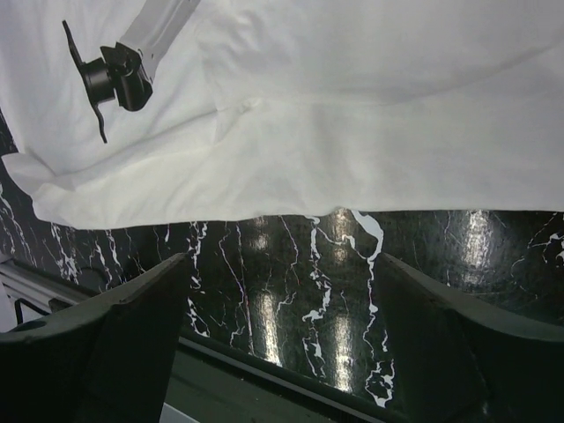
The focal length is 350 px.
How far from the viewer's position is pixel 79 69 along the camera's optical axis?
34.3 centimetres

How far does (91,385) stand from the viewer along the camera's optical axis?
0.239ft

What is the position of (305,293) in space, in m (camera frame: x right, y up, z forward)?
(0.017, -0.069, 0.302)

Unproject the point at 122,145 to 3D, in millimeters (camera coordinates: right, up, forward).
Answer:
(-166, 71, 348)

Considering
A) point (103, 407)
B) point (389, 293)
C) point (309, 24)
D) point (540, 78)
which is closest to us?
point (103, 407)

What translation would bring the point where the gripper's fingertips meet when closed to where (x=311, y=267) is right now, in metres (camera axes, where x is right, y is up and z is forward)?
(0.023, -0.024, 0.139)

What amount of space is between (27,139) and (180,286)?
1.477 ft

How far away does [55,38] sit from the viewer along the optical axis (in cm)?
34.5

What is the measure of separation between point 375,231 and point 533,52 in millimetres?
134

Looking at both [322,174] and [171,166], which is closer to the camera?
[322,174]

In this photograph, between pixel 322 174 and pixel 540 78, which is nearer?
pixel 540 78

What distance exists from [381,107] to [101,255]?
1.345 ft

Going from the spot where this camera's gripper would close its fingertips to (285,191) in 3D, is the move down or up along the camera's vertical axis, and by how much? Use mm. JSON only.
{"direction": "up", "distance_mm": 38}

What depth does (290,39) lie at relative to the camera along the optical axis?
225 mm

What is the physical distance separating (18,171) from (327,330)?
1.415 ft

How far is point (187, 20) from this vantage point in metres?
0.261

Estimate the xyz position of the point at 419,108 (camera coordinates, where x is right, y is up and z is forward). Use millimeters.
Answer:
(80, 63, 204)

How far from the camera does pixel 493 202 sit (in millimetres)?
200

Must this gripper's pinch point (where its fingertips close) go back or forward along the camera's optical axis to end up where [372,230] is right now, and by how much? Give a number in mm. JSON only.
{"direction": "forward", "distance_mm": 99}

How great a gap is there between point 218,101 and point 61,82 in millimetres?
226

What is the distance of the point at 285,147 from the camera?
254mm

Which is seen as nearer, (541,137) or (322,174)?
(541,137)

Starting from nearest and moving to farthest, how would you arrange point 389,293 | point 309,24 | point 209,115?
point 389,293 → point 309,24 → point 209,115

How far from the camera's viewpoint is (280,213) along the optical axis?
0.281 metres

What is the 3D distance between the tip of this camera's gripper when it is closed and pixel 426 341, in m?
0.069

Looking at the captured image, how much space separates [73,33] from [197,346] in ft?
1.184

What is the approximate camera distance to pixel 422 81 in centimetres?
19.8
